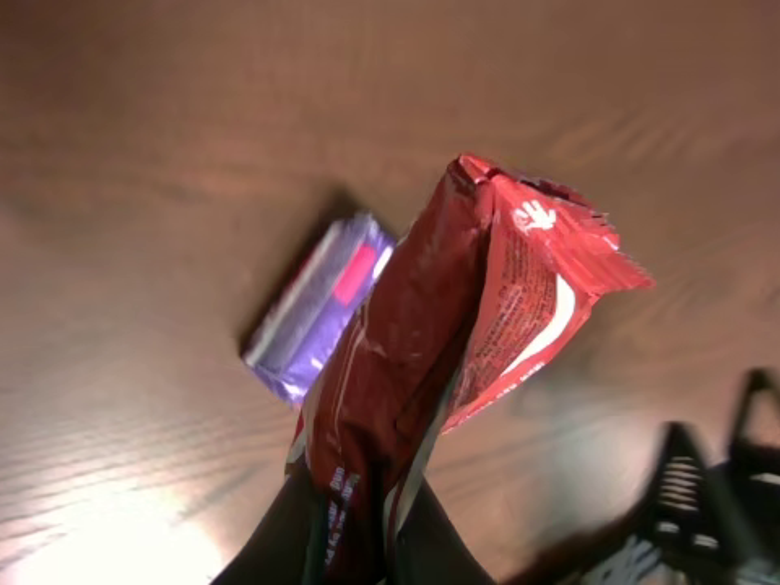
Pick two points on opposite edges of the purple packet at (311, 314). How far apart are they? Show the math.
Real size ≈ 12.1 cm
Edge pixels: (266, 385), (373, 220)
Apparent size = √((373 − 266)² + (385 − 220)²) = 197 px
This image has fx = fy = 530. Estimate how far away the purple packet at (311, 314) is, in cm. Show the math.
Distance = focal length × real size ÷ apparent size = 530 × 12.1 ÷ 197 = 32.6 cm
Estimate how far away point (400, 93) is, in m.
0.397
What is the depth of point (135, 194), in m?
0.311
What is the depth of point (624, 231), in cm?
54.2
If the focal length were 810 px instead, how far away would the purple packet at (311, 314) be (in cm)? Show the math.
Distance = focal length × real size ÷ apparent size = 810 × 12.1 ÷ 197 = 49.8 cm
